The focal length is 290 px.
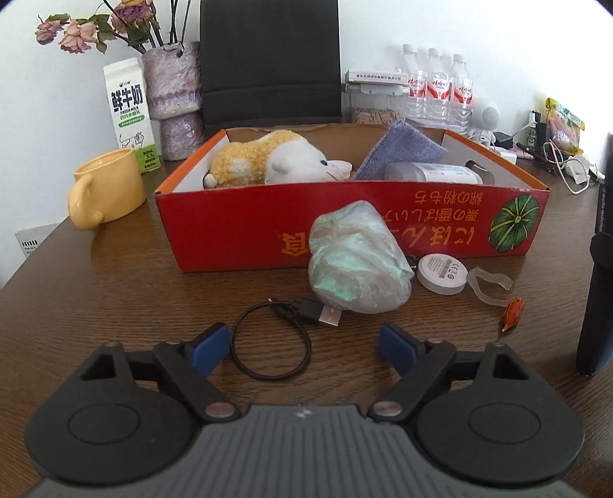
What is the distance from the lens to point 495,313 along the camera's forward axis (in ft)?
0.557

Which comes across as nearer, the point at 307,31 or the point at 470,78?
the point at 307,31

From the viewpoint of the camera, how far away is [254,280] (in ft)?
0.694

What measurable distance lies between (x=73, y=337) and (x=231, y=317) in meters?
0.134

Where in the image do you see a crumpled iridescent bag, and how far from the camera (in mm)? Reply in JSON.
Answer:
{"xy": [358, 258], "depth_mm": 151}

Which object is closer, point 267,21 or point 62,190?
point 267,21

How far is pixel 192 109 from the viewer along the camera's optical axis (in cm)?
46.4

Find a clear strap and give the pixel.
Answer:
(476, 286)

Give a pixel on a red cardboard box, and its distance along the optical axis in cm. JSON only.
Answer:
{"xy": [245, 226], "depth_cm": 19.4}

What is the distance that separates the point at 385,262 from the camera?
14.8 centimetres

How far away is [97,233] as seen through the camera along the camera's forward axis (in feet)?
0.954

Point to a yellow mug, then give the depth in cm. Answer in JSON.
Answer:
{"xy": [105, 188], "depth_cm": 28.8}

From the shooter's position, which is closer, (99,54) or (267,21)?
(267,21)

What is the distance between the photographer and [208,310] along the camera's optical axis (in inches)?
7.38

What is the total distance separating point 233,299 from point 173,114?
44.0 centimetres

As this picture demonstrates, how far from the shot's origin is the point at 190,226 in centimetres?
19.2

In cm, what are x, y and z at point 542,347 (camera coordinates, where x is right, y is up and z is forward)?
(16.5, -6.3, 13.9)

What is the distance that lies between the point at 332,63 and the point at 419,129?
7.85 inches

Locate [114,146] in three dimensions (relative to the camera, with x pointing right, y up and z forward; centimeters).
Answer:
(-48.9, 28.3, 57.7)

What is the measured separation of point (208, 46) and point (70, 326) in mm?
492

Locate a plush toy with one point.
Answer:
(267, 159)

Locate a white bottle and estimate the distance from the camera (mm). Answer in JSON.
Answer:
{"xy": [433, 172], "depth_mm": 206}

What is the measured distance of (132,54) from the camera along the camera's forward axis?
44.7cm
